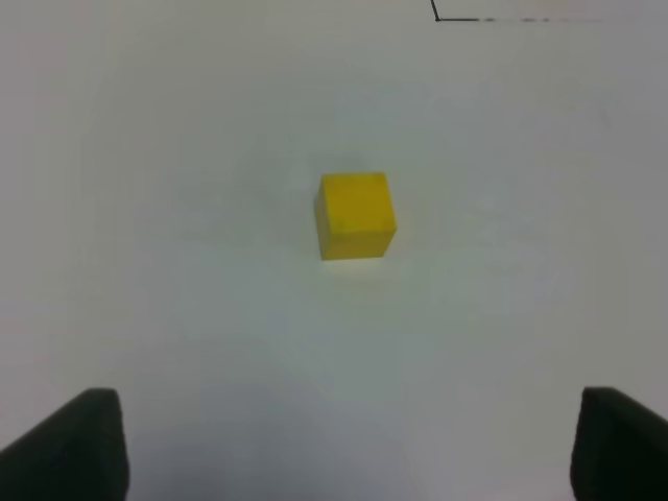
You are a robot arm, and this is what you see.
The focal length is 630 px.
Q1. Sighting down the gripper, is the yellow cube within 30 millimeters of that line? (Y/N)
A1. N

Q2. remaining gripper advance to the yellow cube? No need to be exact.
A2. ~231 millimeters

